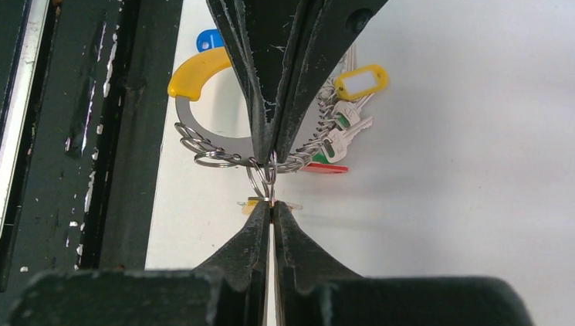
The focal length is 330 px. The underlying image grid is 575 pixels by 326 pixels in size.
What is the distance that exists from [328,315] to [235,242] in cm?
6.7

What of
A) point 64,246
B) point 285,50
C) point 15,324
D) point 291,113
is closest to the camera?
point 15,324

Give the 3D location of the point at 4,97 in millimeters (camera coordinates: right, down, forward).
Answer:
(-186, -43, 210)

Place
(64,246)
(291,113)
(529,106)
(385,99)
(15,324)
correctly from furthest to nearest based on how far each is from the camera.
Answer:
1. (529,106)
2. (385,99)
3. (64,246)
4. (291,113)
5. (15,324)

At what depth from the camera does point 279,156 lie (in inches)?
5.71

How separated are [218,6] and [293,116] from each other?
0.046 metres

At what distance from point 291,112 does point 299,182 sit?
0.131 metres

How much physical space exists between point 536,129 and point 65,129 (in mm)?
384

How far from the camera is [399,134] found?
27.4 cm

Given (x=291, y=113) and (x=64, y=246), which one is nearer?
(x=291, y=113)

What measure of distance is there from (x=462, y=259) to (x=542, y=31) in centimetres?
23.2

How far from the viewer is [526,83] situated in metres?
0.310

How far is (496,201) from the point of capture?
0.933 feet

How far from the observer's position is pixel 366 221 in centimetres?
25.7

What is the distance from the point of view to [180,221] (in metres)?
0.227

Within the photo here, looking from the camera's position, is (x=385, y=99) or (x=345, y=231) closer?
(x=345, y=231)

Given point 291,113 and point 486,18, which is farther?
point 486,18

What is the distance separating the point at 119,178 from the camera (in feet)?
0.771

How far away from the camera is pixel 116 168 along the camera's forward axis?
23.6 cm

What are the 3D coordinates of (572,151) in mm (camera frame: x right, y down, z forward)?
(259, -11, 309)

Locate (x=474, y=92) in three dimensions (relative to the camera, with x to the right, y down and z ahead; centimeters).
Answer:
(16.3, -6.2, 29.6)

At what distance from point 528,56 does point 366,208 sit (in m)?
0.217

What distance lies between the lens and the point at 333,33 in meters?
0.099
